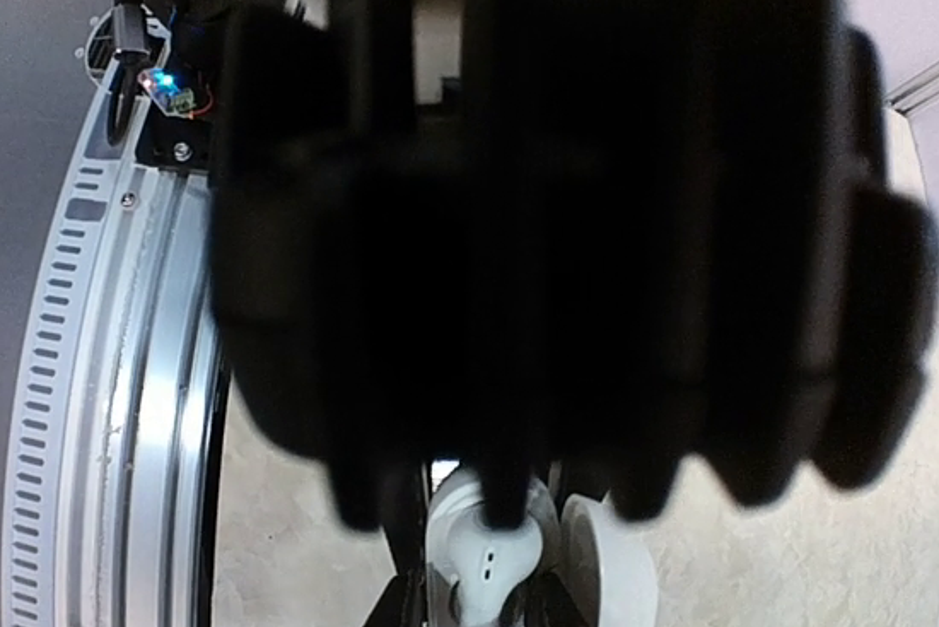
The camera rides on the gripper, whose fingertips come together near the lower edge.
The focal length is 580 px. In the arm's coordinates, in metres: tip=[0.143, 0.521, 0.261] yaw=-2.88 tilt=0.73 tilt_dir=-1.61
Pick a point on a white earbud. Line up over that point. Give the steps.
White earbud: at (492, 561)
Going straight down, the gripper lands at: (473, 598)
Error right in the picture: about 0.001 m
Error up in the picture: about 0.008 m
Picture right, in the arm's axes = (cos(yaw), sin(yaw)) = (cos(-2.88), sin(-2.88)) = (-0.966, -0.259)
Picture up, in the arm's axes = (-sin(yaw), cos(yaw)) = (0.259, -0.966)
Move = error right * picture right + error up * picture up = 0.001 * (-0.966, -0.259) + 0.008 * (0.259, -0.966) = (0.001, -0.008) m
Goal = tip + move = (0.143, 0.521) + (0.001, -0.008) = (0.144, 0.513) m
Length of the move = sqrt(0.001^2 + (-0.008)^2) = 0.008 m
Lined up already (within 0.02 m)? 0.008 < 0.02, so yes
